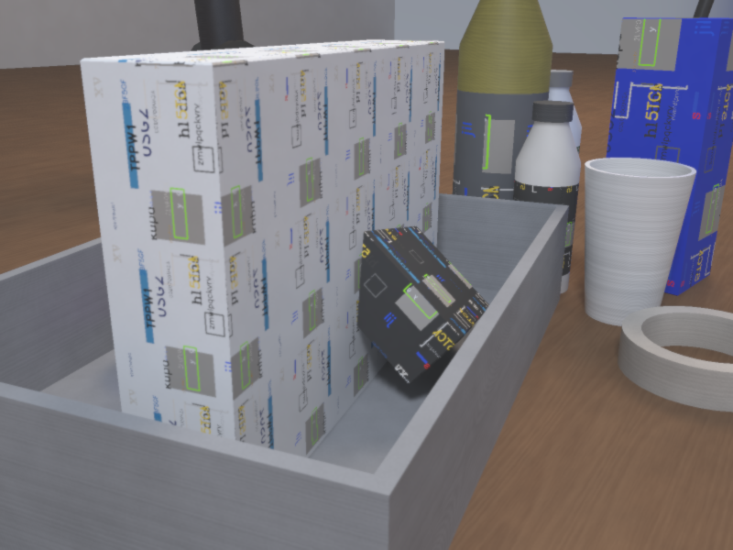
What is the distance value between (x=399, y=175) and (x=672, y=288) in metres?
0.274

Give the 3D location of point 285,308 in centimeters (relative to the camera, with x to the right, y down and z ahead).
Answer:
(-3.5, 1.4, 31.0)

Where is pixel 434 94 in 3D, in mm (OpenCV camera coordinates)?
(45, -119, 480)

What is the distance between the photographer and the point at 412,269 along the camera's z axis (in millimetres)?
403

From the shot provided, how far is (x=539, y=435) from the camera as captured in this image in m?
0.382

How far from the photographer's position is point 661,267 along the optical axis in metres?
0.503

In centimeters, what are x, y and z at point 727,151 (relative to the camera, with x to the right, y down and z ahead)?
(28.9, -9.9, 58.4)

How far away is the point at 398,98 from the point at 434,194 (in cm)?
11.2

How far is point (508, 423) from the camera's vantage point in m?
0.393

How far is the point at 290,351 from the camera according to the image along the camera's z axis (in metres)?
0.321

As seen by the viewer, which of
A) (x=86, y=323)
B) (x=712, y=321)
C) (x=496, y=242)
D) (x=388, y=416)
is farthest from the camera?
(x=496, y=242)

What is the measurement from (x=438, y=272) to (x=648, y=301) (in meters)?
0.173

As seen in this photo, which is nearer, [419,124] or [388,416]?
[388,416]

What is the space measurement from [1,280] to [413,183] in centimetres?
24.3

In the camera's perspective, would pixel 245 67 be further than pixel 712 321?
No

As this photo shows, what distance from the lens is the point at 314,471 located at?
223 millimetres

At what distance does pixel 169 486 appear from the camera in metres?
0.246

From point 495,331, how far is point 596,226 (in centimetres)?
20.9

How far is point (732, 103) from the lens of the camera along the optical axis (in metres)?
0.565

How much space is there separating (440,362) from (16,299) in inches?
9.71

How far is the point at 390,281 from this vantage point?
1.268 feet

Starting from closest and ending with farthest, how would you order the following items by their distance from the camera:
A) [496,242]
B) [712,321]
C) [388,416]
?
[388,416]
[712,321]
[496,242]

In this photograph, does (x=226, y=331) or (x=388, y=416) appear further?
(x=388, y=416)
